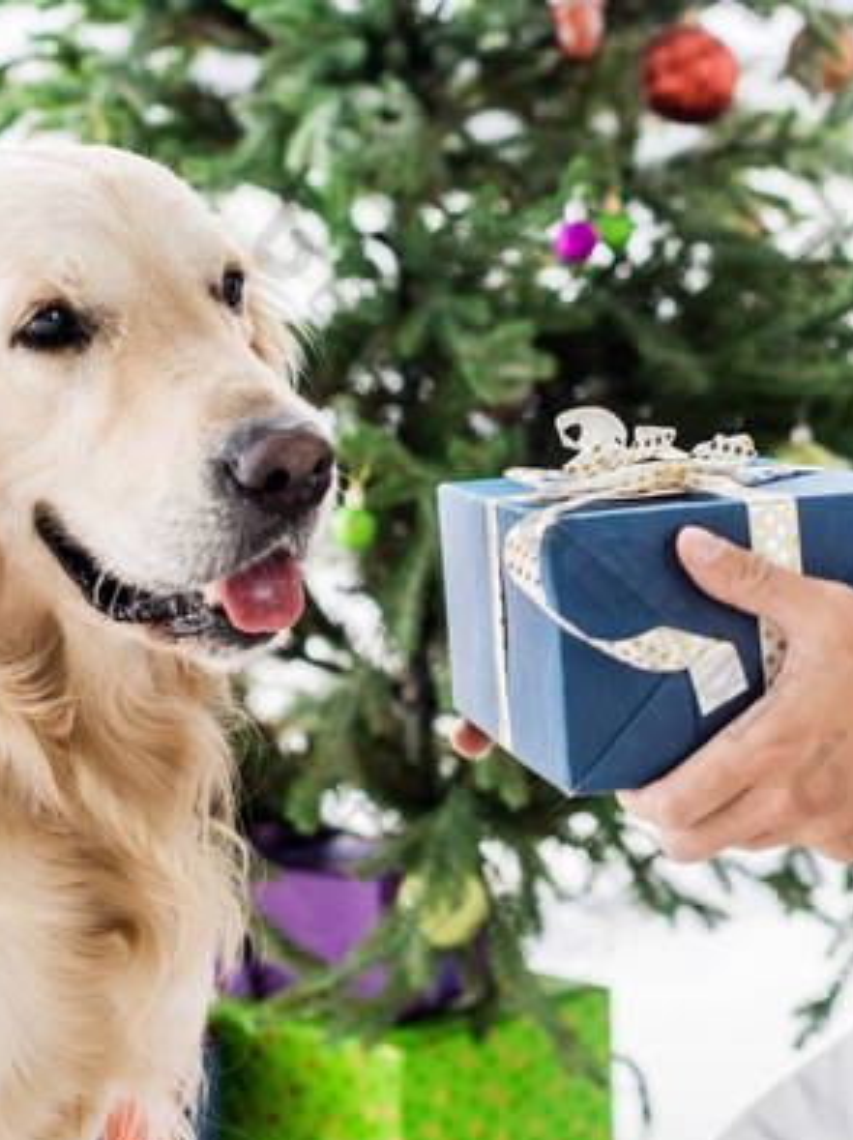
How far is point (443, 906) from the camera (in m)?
1.76
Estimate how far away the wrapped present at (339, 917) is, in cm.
198.1
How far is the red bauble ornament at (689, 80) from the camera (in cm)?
182.1
